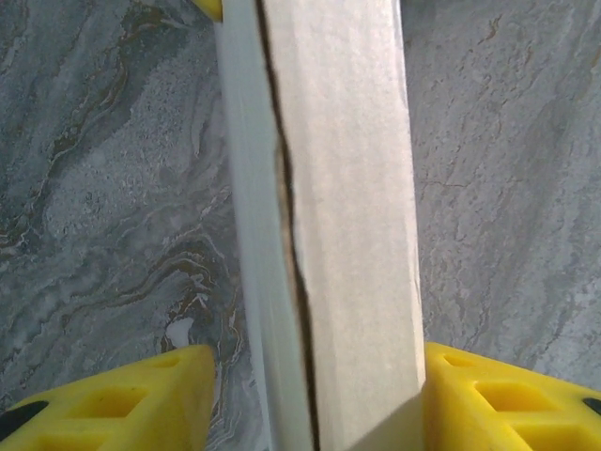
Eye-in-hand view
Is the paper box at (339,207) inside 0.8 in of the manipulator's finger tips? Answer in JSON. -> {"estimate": false}
